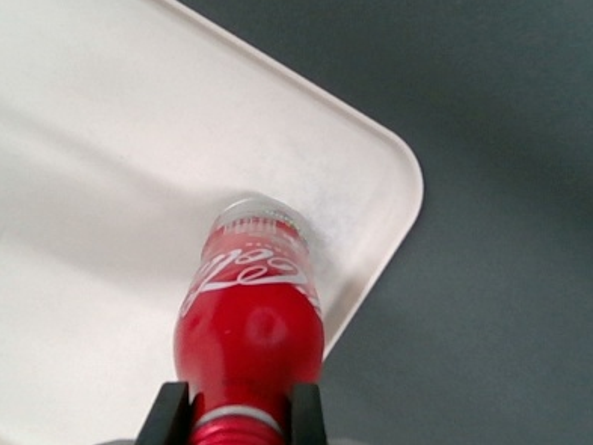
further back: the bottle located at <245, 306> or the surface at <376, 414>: surface at <376, 414>
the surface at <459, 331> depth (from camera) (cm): 33
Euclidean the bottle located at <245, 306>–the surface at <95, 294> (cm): 17
